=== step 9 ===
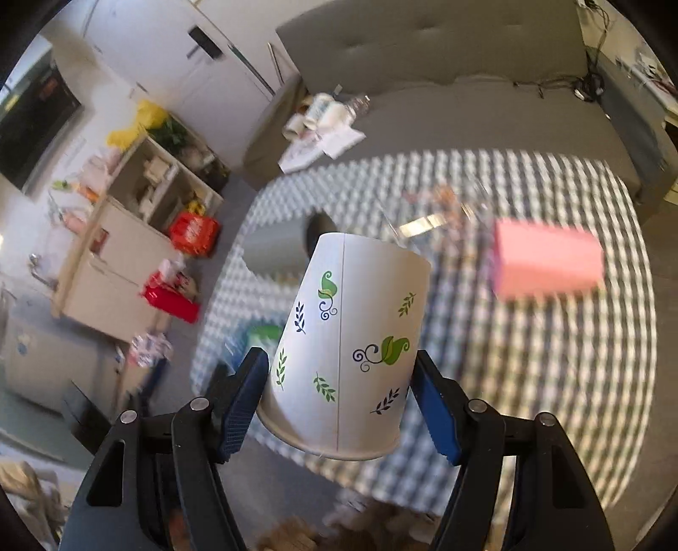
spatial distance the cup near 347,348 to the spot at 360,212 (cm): 25.9
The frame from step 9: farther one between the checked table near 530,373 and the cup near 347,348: checked table
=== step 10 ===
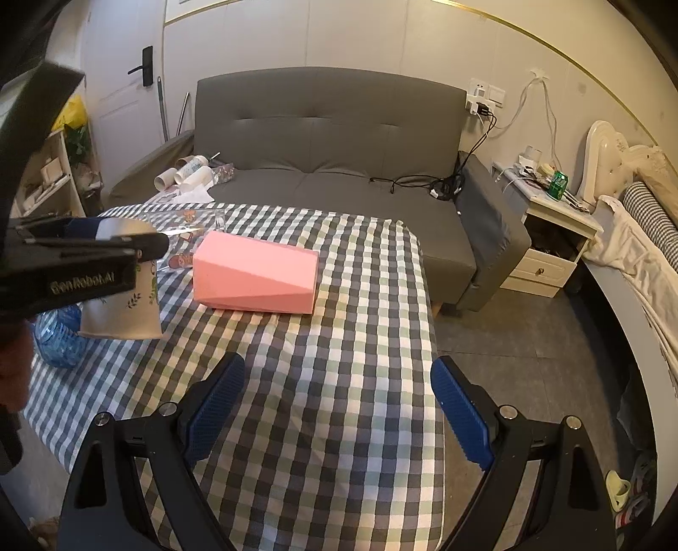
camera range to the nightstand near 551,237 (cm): 84.5
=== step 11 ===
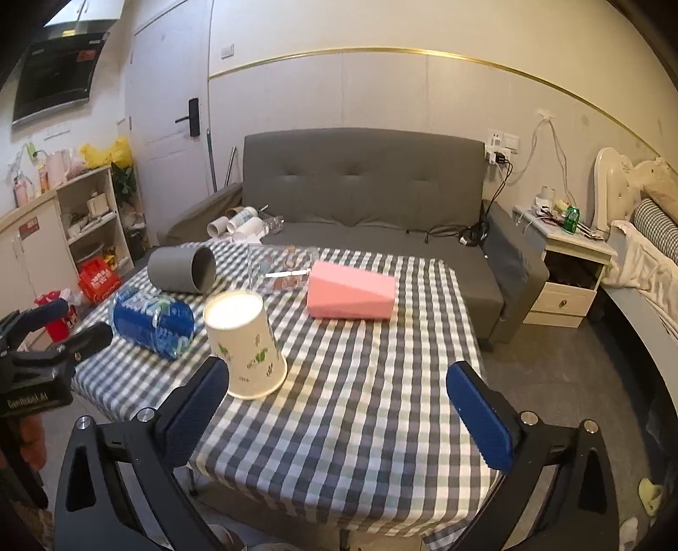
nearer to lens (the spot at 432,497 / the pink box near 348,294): spot at 432,497
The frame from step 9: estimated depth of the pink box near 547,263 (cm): 14.5
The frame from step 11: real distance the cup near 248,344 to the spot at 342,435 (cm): 10.6
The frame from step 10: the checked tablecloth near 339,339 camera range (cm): 20.7
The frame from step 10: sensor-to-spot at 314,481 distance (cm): 12.8
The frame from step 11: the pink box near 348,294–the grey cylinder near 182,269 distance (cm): 23.6
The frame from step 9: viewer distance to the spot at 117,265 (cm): 109.3
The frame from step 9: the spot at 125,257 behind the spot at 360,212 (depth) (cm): 81.4
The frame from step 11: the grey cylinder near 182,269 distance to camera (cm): 32.0
